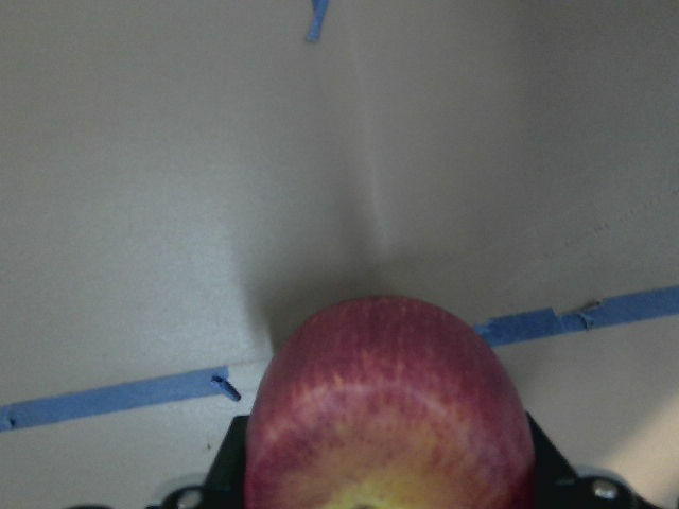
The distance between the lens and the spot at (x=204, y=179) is 15.5 centimeters.
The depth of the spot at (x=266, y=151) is 15.3 centimeters.
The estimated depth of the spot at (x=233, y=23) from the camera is 14.5 centimeters.
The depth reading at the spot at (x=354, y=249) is 15.9 centimeters.
